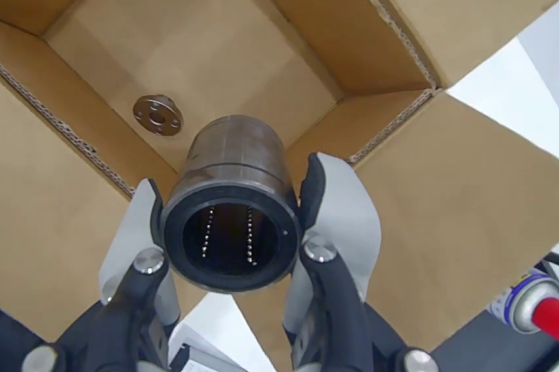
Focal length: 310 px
The distance separating the flat round flange at pixel (x=157, y=113) and the smooth metal linear bearing at pixel (x=230, y=153) is roughly 25.2 cm.
Edge to edge, the flat round flange at pixel (x=157, y=113) spans 5.4 cm.
In this photo, of the smooth metal linear bearing at pixel (x=230, y=153) and the flat round flange at pixel (x=157, y=113), the one closer to the camera is the smooth metal linear bearing.
